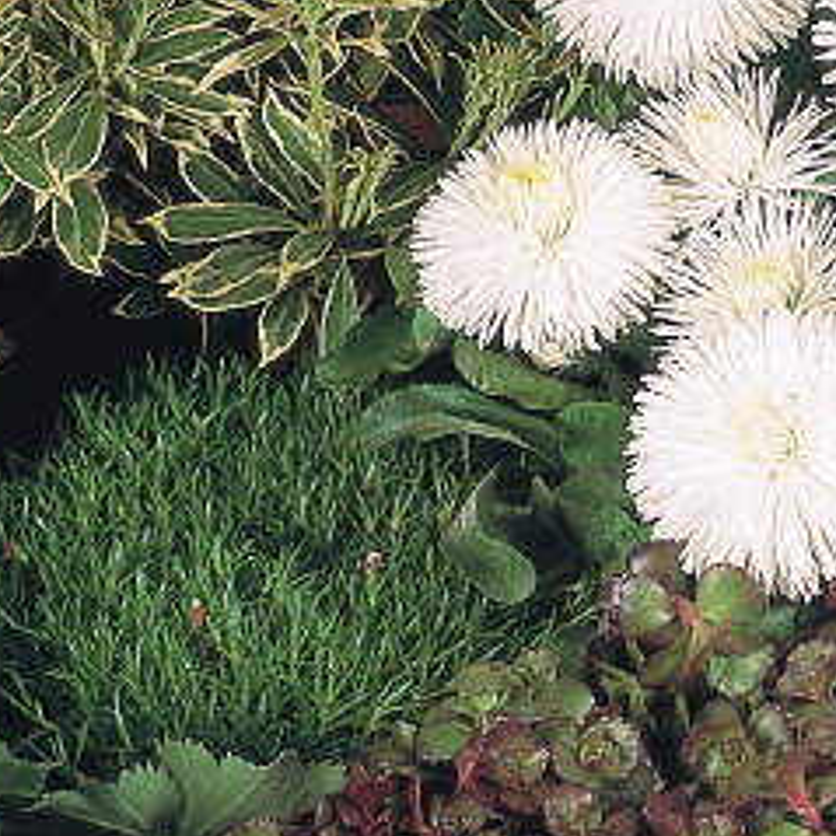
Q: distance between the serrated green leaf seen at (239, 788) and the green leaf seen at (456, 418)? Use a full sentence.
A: As the crow flies, the serrated green leaf seen at (239, 788) to the green leaf seen at (456, 418) is 8.5 centimetres.
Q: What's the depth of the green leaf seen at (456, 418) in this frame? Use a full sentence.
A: Measured from the camera, the green leaf seen at (456, 418) is 49.7 centimetres away.
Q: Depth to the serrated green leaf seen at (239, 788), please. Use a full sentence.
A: The scene depth at the serrated green leaf seen at (239, 788) is 44.1 centimetres.
